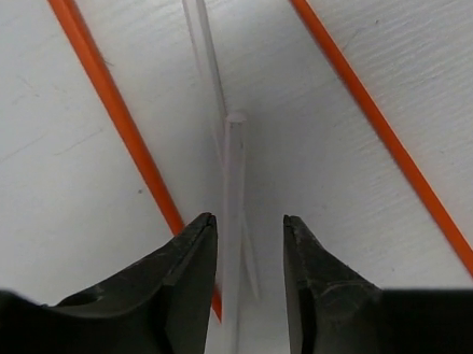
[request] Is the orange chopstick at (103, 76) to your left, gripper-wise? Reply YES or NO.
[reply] YES
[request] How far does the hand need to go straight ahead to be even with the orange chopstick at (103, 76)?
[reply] 4.3 cm
